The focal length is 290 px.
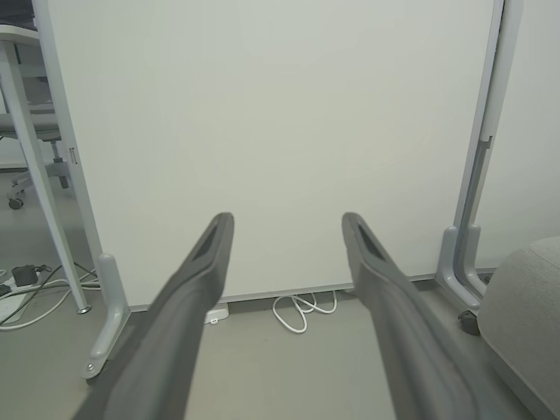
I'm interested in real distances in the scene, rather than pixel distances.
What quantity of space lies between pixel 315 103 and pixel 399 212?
0.386 m

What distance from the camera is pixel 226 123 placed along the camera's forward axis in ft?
2.176

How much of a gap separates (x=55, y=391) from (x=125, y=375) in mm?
878

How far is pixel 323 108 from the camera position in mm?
669

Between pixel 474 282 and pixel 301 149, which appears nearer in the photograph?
pixel 301 149

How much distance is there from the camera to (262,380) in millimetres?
674

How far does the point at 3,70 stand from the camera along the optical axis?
716 mm

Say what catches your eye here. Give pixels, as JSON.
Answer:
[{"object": "grey office chair", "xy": [11, 125]}]

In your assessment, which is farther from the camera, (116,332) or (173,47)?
(116,332)

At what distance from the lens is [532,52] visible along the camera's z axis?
656mm

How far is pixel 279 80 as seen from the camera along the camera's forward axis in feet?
2.094

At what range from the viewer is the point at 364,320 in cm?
82.9

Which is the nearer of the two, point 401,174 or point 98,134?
point 98,134

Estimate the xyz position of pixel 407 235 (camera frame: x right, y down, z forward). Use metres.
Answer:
(0.378, 0.077, 0.826)

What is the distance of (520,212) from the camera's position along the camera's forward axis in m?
0.839

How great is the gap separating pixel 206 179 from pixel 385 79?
1.627ft

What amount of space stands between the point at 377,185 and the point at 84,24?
29.65 inches

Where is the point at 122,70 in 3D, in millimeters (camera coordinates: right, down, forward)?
(-333, -295, 604)
